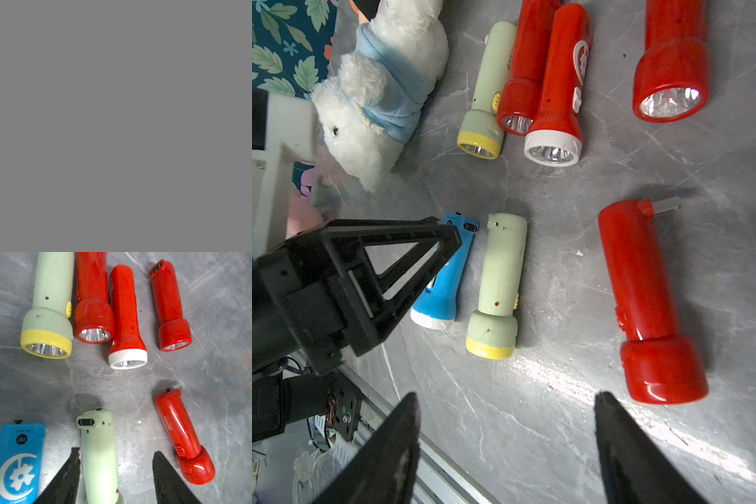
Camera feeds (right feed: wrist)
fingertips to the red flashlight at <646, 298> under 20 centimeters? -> Yes.
